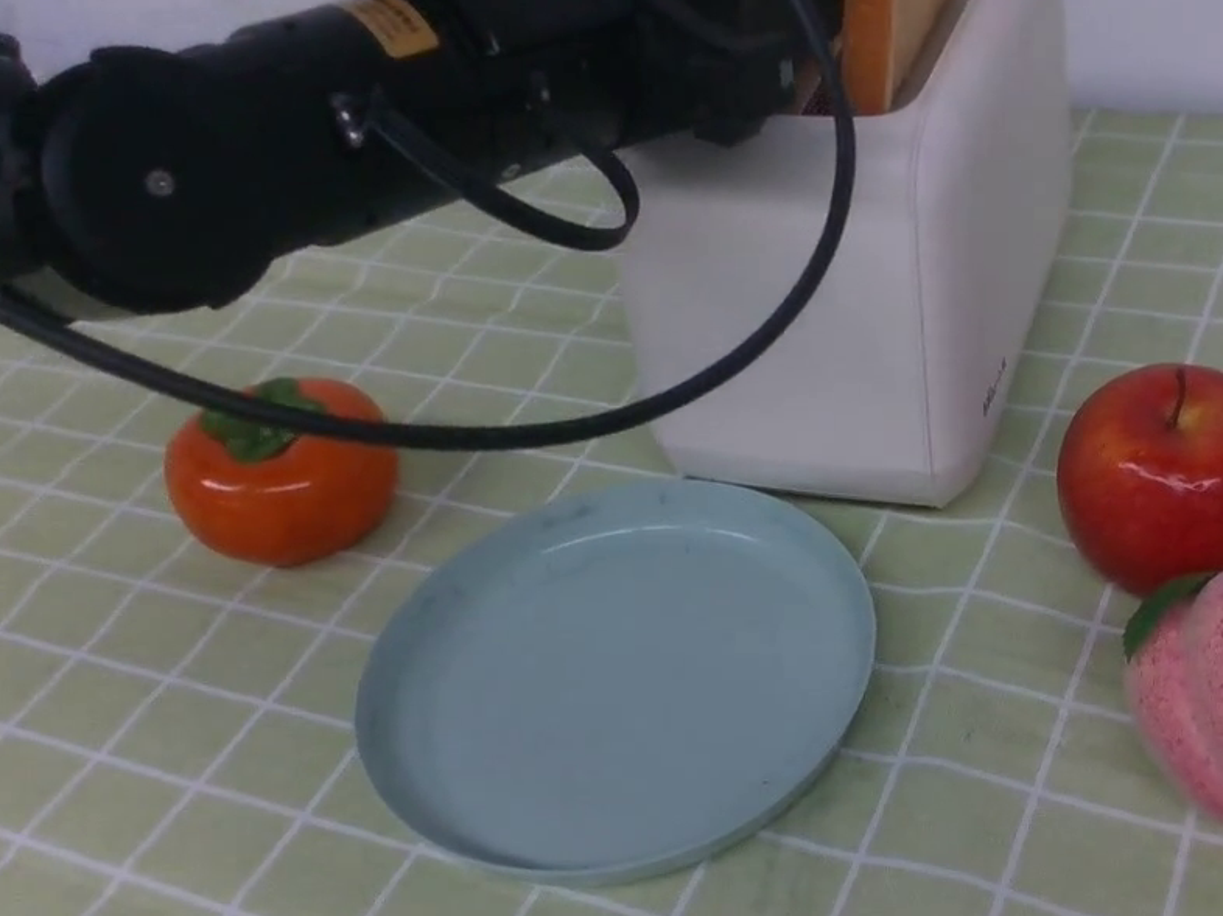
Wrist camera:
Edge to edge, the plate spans 0.189 m.
